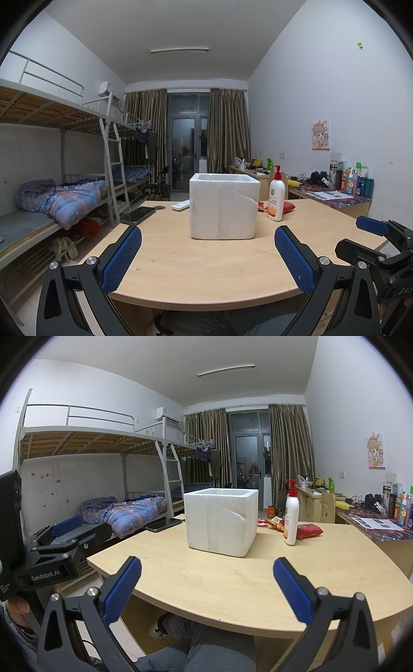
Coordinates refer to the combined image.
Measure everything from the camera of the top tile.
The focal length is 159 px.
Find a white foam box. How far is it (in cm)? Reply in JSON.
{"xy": [222, 206], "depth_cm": 38.1}
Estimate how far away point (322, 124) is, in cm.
125.0
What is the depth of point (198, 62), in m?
2.820
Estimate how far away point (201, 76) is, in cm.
343.7
